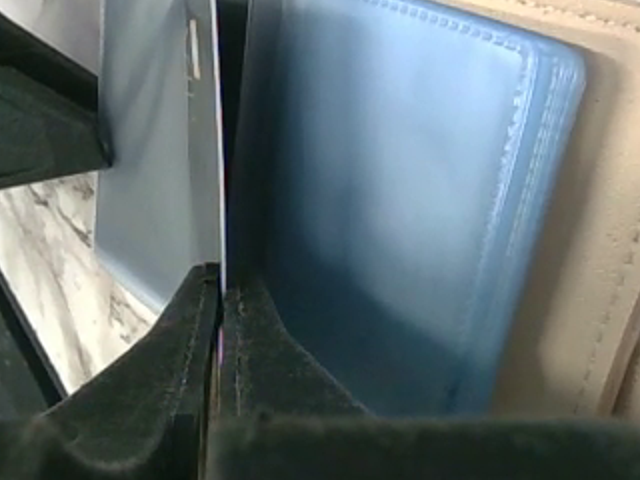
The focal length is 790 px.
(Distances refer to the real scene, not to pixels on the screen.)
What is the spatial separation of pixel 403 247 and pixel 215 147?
4.6cm

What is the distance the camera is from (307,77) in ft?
0.460

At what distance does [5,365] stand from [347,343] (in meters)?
0.306

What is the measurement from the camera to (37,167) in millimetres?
195

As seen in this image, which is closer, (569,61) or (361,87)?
(569,61)

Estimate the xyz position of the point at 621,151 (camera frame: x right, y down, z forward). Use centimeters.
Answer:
(3.9, -1.2, 10.4)

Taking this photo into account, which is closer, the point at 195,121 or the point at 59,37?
the point at 195,121

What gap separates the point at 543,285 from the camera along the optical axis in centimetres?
11.8

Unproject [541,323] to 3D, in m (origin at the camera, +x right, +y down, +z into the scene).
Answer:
(0.032, 0.012, 0.119)

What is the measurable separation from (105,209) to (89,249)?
0.210 ft

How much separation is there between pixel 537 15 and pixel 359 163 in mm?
37

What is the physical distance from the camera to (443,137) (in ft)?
0.384

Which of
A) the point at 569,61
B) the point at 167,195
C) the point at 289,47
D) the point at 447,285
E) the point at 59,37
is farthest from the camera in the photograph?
the point at 59,37

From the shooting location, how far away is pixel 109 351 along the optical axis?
0.877 ft

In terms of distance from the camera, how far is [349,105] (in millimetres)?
132

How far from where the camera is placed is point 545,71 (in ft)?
0.331

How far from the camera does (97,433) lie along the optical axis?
0.244 ft

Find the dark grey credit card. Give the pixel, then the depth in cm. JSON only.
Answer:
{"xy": [219, 97], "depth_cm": 14.6}
